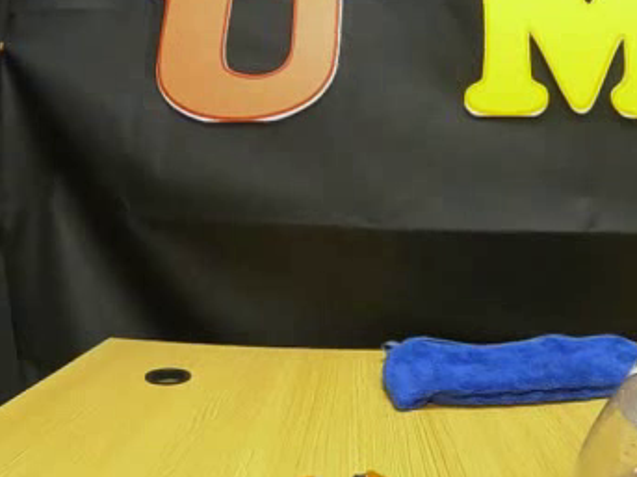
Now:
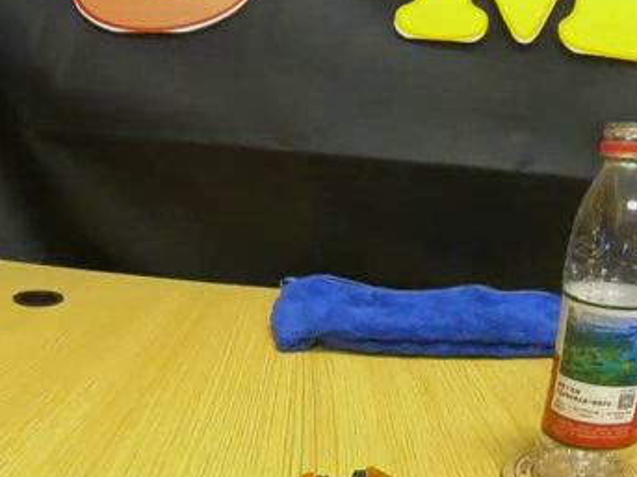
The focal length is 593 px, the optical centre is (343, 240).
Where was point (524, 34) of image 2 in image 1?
[581, 104]
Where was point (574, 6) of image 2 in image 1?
[624, 74]
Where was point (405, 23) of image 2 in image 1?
[474, 102]
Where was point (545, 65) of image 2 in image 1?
[601, 132]
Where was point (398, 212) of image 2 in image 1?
[482, 276]
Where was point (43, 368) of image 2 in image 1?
[204, 444]
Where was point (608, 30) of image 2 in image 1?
out of view
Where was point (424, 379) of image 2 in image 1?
[526, 428]
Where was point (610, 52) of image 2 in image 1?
out of view
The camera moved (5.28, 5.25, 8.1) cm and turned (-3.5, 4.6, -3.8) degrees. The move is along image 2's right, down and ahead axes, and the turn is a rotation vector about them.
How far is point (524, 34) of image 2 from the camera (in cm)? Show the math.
In image 1: (581, 104)
Lens distortion: too large to triangulate
Estimated depth: about 64.0 cm
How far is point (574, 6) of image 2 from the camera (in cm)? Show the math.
In image 1: (624, 74)
Lens distortion: too large to triangulate
Estimated depth: about 62.9 cm
